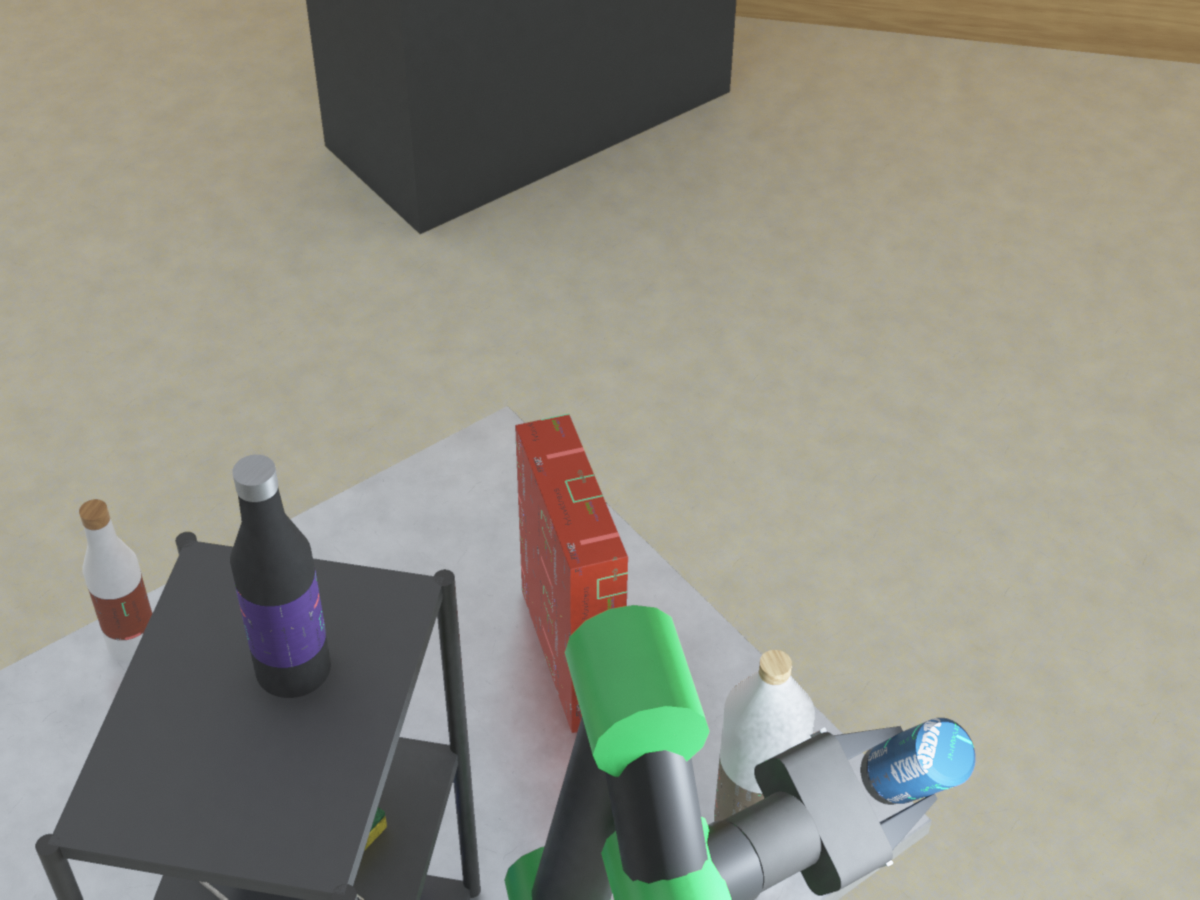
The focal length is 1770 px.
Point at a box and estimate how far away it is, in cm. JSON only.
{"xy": [564, 544], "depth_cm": 179.9}
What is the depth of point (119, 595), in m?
1.97
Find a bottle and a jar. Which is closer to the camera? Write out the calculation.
Bottle: pixel (113, 583), depth ~ 194.9 cm
Jar: pixel (918, 762), depth ~ 157.2 cm
Comparison: 157.2 < 194.9
Answer: jar
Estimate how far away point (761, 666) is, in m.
1.67
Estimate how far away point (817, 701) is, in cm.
289.0
